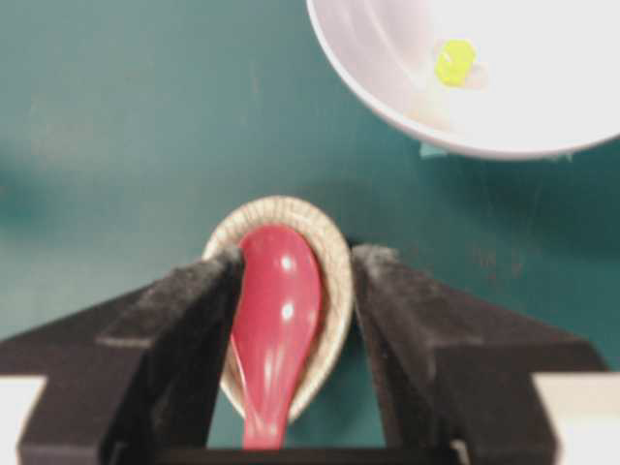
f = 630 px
<question>Determine whether pixel 294,346 or pixel 398,15 is closer to the camera.
a: pixel 398,15
b: pixel 294,346</question>
<answer>b: pixel 294,346</answer>
<question>Determine whether pixel 222,138 or pixel 305,357 is closer to the camera.
a: pixel 305,357
b: pixel 222,138</question>
<answer>a: pixel 305,357</answer>
<question>What is the depth value of pixel 340,57?
a: 9 in
b: 18 in</question>
<answer>a: 9 in</answer>
<question>Give me the depth of pixel 292,335.
a: 5 in
b: 17 in
c: 9 in</question>
<answer>c: 9 in</answer>
<question>For this image, determine the depth of pixel 322,232.
a: 6 in
b: 15 in
c: 24 in
d: 10 in</question>
<answer>d: 10 in</answer>
<question>Estimate, in the real 3D scene, the distance from pixel 322,232 to pixel 398,15.
a: 16 in
b: 30 in
c: 4 in
d: 8 in</question>
<answer>c: 4 in</answer>
